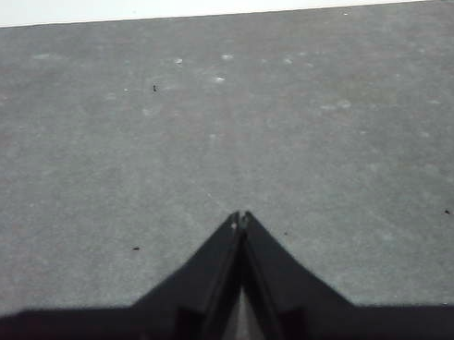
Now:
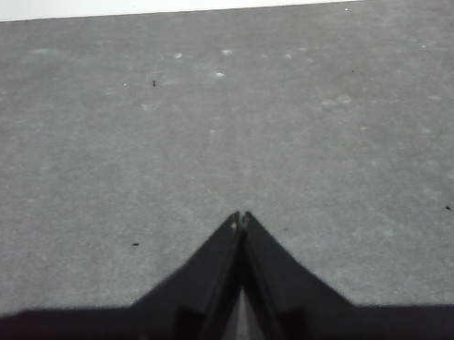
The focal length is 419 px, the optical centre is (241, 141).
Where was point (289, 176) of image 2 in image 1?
[289, 181]
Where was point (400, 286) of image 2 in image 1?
[400, 290]
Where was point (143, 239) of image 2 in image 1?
[144, 244]
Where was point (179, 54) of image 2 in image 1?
[180, 60]
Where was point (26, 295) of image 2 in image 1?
[27, 299]
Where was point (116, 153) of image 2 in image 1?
[117, 158]
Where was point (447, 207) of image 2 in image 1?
[447, 211]
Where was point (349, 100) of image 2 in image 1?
[348, 104]
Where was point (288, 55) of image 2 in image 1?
[288, 60]
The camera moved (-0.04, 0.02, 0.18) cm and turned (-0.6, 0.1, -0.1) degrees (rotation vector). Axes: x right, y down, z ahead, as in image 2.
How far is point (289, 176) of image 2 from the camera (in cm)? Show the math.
Match in image 1: (289, 181)
Lens distortion: small
With the camera's turn undone = (289, 181) rotated by (0.6, -0.1, 0.1) degrees = (288, 177)
Disparity in x = 288 - 289 = -1 px, too small to triangulate
Estimated depth: about 33.8 cm
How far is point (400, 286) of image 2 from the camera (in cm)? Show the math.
Match in image 1: (400, 290)
Lens distortion: small
With the camera's turn undone = (400, 290) rotated by (0.6, -0.1, 0.1) degrees = (398, 285)
Disparity in x = 398 - 400 = -2 px, too small to triangulate
Estimated depth: about 24.9 cm
